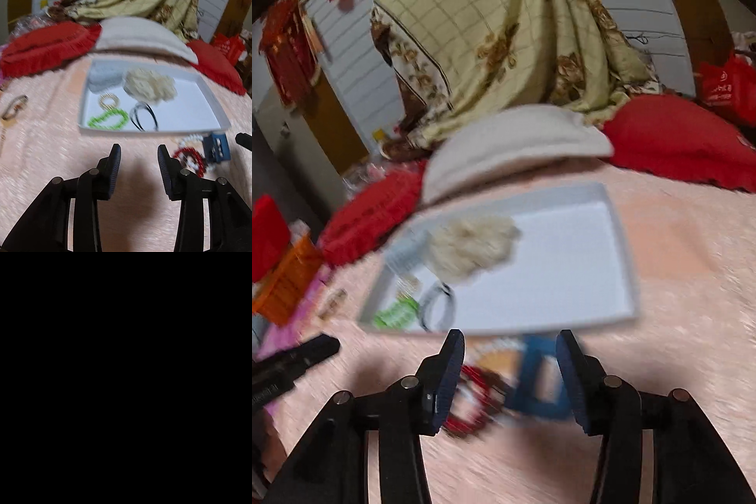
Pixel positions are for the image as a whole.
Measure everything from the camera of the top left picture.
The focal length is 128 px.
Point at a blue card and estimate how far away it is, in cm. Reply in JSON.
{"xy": [216, 148], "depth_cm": 21.5}
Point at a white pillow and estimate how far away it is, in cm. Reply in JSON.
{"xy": [140, 38], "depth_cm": 36.3}
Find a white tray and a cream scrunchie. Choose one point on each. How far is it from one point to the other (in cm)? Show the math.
White tray: pixel (212, 104), depth ≈ 32.8 cm
Cream scrunchie: pixel (152, 86), depth ≈ 26.4 cm
Difference in the image plane ≈ 18.8 cm
Depth difference = 32.8 − 26.4 = 6.4 cm
Distance = √(difference in the image plane² + depth difference²) = √(18.8² + 6.4²) = 19.9 cm
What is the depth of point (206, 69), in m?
0.466
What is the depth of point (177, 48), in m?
0.395
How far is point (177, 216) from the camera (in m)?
0.149
